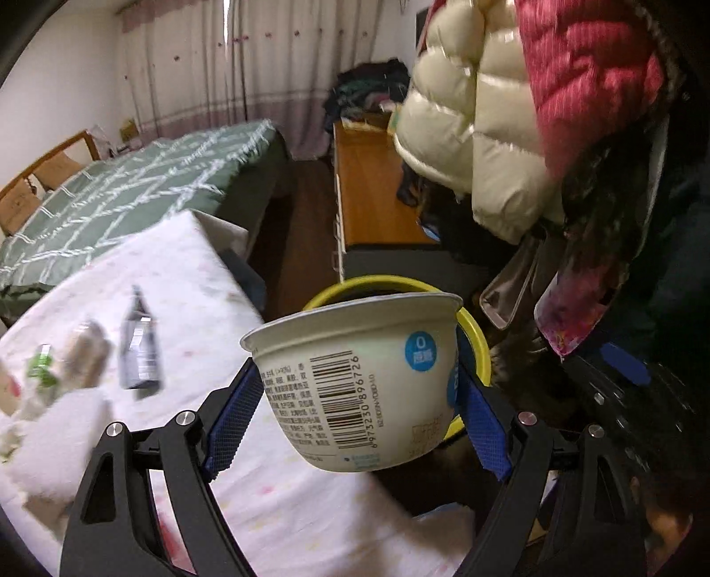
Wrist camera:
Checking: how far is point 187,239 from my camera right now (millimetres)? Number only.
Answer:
334
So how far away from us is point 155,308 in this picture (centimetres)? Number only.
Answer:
26.4
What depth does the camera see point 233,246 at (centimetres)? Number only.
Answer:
49.1
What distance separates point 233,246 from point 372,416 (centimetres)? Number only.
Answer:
49.7
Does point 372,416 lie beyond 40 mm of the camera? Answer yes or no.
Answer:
Yes.
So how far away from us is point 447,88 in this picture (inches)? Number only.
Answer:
11.3
